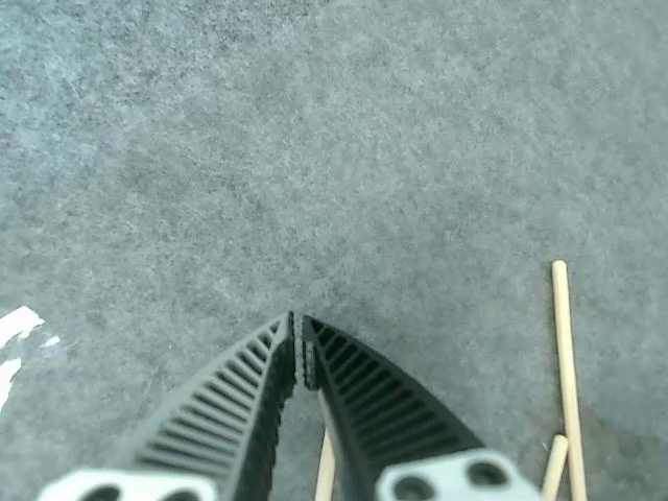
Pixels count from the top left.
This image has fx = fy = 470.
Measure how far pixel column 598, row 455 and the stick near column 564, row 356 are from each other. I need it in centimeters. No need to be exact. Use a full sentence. distance from pixel column 598, row 455 to the stick near column 564, row 356 is roughly 5 centimeters
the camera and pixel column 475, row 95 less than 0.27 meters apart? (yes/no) Yes
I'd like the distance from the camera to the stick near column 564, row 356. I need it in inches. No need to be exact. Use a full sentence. From the lens, the stick near column 564, row 356 is about 8 inches away.
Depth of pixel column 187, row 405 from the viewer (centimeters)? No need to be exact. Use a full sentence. In camera coordinates, pixel column 187, row 405 has a depth of 10 centimeters.
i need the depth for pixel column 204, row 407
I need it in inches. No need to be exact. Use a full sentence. From the viewpoint of this photo, pixel column 204, row 407 is 4 inches away.
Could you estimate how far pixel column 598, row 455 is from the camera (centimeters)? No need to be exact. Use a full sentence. Pixel column 598, row 455 appears at a camera distance of 21 centimeters.
